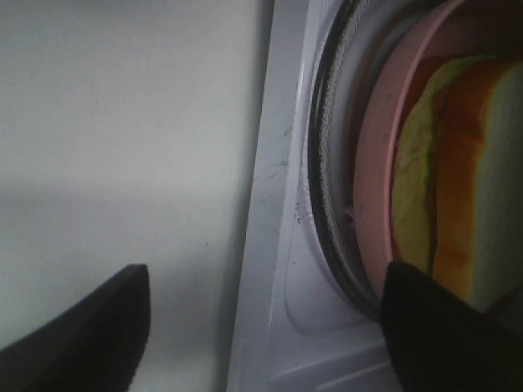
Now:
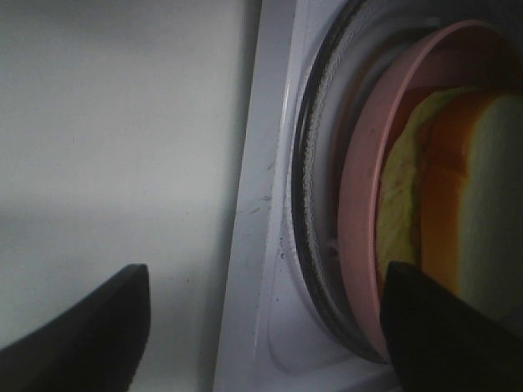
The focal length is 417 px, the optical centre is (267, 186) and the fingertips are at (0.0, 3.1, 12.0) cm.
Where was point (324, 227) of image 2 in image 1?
[340, 193]
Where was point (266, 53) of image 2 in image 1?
[282, 20]
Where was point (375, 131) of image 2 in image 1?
[391, 97]
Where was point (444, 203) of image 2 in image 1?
[461, 169]
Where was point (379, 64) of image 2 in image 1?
[396, 32]
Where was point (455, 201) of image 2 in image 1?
[472, 167]
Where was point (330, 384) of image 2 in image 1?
[346, 346]
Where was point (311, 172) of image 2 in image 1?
[327, 138]
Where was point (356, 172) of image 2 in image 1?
[372, 138]
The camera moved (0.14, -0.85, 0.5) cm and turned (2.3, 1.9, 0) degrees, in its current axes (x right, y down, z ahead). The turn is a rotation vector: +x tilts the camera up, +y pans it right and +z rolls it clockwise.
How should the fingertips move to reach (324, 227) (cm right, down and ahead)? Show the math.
Match in image 1: (340, 193)
Lens distortion: small
Corrected for the turn = (340, 193) rotated by (-2.3, -1.9, 0) degrees = (326, 210)
Shift in y = 210 - 227 = -17 px
Pixels from centre = 210 - 186 = 24 px
Depth = (focal length * move down - pixels from centre * move ahead) / shift = (417 * (-0.85) - 24 * 0.5) / (-17) = (-354.45 - 12) / (-17) = -366.45 / (-17) = 21.6 cm
Right of the camera = (x - centre x) * depth / focal length = (324 - 267) * 21.6 / 417 = 3.0 cm
Down from the camera = (y - centre y) * depth / focal length = (227 - 186) * 21.6 / 417 = 2.1 cm
From the fingertips = (right, down, depth) - fingertips = (3.0, 2.1, 21.6) - (0.0, 3.1, 12.0) = (3.0, -1.0, 9.6) cm
Between the fingers? no
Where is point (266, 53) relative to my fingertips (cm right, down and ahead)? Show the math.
Match in image 1: (282, 20)
Lens distortion: small
Corrected for the turn = (282, 20) rotated by (-2.3, -1.9, 0) degrees = (268, 39)
Shift in y = 39 - 53 = -14 px
Pixels from centre = 39 - 186 = -147 px
Depth = (focal length * move down - pixels from centre * move ahead) / shift = (417 * (-0.85) - (-147) * 0.5) / (-14) = (-354.45 - (-73.5)) / (-14) = -280.95 / (-14) = 20.1 cm
Right of the camera = (x - centre x) * depth / focal length = (266 - 267) * 20.1 / 417 = 0.0 cm
Down from the camera = (y - centre y) * depth / focal length = (53 - 186) * 20.1 / 417 = -6.4 cm
From the fingertips = (right, down, depth) - fingertips = (0.0, -6.4, 20.1) - (0.0, 3.1, 12.0) = (0.0, -9.5, 8.1) cm
Between the fingers? no
